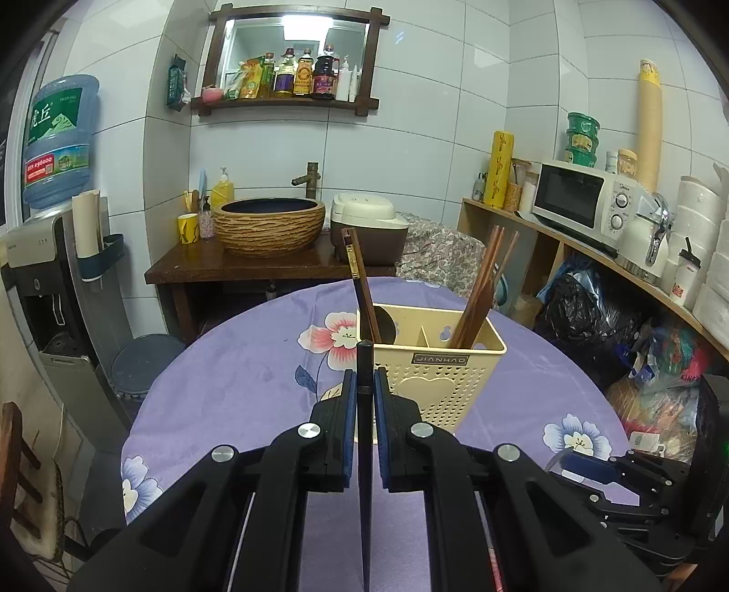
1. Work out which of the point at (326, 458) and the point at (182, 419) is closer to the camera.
The point at (326, 458)
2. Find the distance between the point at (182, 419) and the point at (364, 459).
~29.8 cm
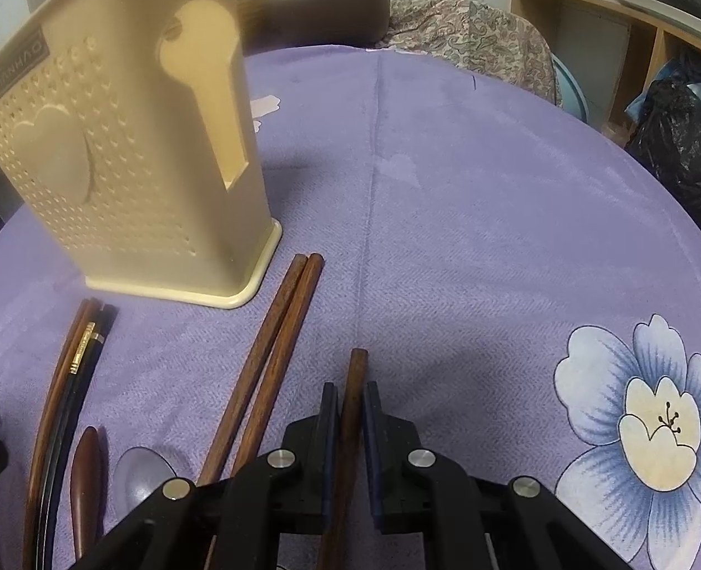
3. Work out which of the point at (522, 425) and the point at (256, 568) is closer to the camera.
The point at (256, 568)
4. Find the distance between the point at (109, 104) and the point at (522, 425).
~18.3 cm
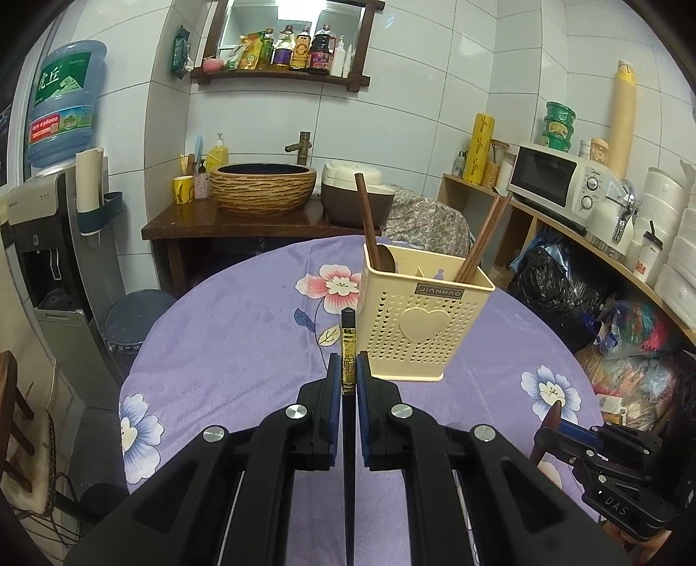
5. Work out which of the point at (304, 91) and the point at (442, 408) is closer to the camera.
The point at (442, 408)
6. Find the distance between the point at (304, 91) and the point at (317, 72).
~12.9 cm
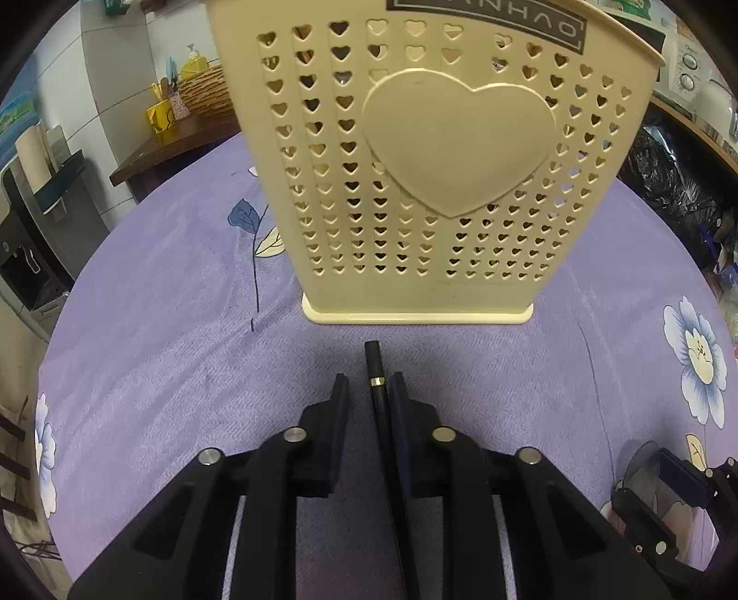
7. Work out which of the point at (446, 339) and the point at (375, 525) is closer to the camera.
The point at (375, 525)
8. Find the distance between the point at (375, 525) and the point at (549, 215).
~14.2 cm
